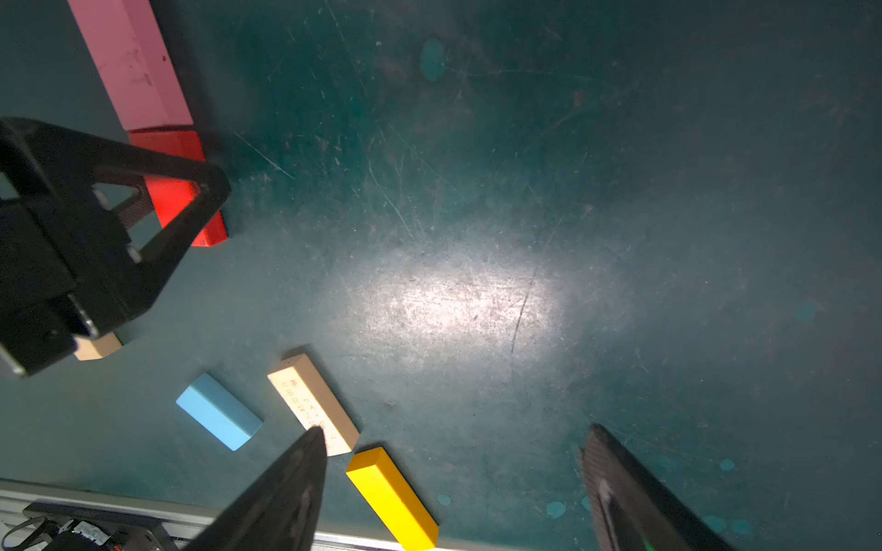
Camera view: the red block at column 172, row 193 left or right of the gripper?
left

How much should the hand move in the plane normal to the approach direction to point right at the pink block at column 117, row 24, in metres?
left by 0.153 m, up by 0.120 m

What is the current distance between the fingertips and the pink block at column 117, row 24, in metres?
~0.224 m

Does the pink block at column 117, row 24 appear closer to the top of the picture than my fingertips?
yes

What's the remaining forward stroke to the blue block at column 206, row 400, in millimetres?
~106 mm

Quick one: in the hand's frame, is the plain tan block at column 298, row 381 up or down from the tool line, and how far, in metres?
down by 0.069 m

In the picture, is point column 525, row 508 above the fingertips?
no

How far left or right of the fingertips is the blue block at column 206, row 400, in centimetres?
left by 18.4 cm

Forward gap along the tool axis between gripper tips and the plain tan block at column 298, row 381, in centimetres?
~9.4 cm

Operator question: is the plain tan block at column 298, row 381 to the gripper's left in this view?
yes

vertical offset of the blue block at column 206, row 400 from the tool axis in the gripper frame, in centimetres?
down by 10.0 cm

